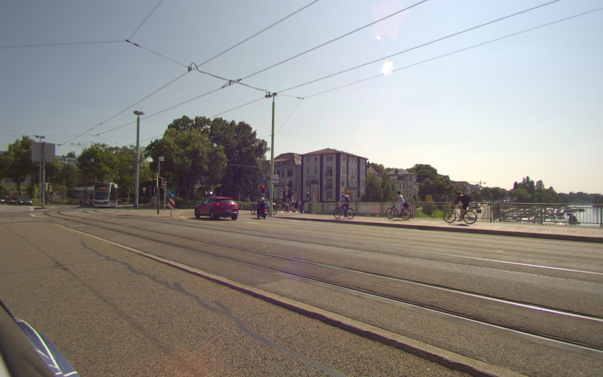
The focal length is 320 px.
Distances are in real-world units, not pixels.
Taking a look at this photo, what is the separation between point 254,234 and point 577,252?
32.1 feet

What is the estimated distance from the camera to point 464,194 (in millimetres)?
17141

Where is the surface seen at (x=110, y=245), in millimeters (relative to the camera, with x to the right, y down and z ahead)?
(-5559, 1609, 9106)

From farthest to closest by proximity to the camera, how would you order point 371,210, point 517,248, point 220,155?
point 220,155, point 371,210, point 517,248

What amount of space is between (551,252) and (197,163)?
48.3 metres

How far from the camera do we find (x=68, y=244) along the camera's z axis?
372 inches

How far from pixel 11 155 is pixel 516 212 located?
263ft

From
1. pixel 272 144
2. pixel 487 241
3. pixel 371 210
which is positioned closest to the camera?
pixel 487 241

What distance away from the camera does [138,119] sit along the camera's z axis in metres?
42.5

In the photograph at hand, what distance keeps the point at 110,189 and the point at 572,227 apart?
49728 millimetres

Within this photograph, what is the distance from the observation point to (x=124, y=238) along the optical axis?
10480mm

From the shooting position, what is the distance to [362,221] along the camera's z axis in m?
18.6

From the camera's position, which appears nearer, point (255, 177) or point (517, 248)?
point (517, 248)

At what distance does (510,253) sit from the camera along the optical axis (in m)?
7.80

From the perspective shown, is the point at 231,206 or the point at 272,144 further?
the point at 272,144

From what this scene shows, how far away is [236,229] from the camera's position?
13.6m

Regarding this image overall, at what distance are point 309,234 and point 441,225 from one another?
25.7 ft

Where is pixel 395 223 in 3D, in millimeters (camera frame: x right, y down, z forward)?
(5077, 1828, 17184)

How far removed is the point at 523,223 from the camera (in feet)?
54.0

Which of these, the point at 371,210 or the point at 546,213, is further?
the point at 371,210

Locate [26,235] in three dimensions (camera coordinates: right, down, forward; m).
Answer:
(-10.29, 1.69, 11.65)

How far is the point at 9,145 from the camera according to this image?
222ft

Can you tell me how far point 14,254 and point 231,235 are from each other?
5823mm
